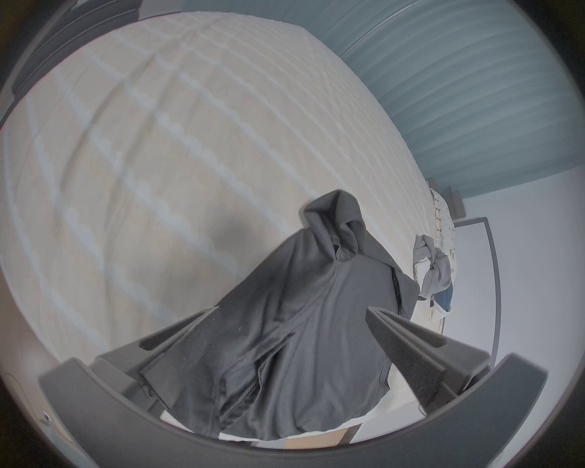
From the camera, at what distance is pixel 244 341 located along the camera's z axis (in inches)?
5.51

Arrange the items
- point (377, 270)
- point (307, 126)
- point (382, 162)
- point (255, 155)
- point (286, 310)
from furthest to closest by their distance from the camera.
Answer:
point (382, 162)
point (377, 270)
point (307, 126)
point (255, 155)
point (286, 310)

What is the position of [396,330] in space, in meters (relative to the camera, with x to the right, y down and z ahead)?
(0.051, 0.047, 0.061)

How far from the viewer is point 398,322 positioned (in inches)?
2.62

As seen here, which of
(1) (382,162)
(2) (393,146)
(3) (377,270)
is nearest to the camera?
(3) (377,270)

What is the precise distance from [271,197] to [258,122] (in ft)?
0.39

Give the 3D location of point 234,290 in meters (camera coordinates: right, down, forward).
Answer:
(-0.057, 0.056, 0.148)

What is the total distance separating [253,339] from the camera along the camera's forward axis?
146mm

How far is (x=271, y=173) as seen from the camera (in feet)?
0.66

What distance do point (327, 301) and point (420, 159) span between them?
158.7 cm

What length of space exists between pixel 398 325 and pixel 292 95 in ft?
1.25

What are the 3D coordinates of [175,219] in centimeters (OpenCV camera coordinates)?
(-11.2, -1.4, 13.1)

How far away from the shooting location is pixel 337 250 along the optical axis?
20.3 cm

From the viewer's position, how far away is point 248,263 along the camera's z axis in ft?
0.54

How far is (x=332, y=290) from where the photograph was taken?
0.725ft

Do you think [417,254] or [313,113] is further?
[417,254]

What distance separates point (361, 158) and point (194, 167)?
364mm

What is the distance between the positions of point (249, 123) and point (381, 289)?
39.5 cm

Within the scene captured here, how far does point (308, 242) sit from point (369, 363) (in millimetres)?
302

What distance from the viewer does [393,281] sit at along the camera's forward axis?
342mm

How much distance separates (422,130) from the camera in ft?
2.89

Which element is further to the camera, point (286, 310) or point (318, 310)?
point (318, 310)

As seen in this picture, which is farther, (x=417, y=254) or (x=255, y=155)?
(x=417, y=254)
